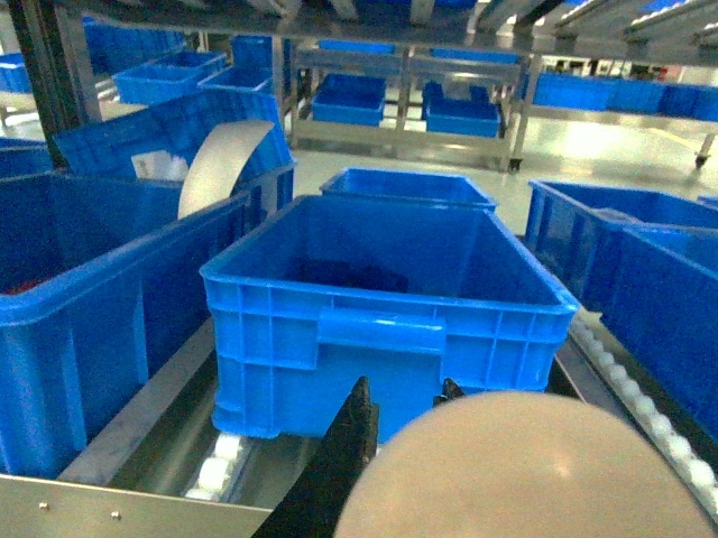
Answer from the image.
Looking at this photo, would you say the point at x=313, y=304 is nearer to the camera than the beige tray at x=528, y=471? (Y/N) N
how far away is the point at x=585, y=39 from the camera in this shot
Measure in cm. Looks like 89.8 cm.
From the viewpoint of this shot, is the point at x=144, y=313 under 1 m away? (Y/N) Y
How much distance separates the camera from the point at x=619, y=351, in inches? It's 31.0 in away.
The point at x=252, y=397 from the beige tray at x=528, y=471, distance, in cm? I'd say 36.1 cm.
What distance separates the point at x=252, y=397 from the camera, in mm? Approximately 401 mm.
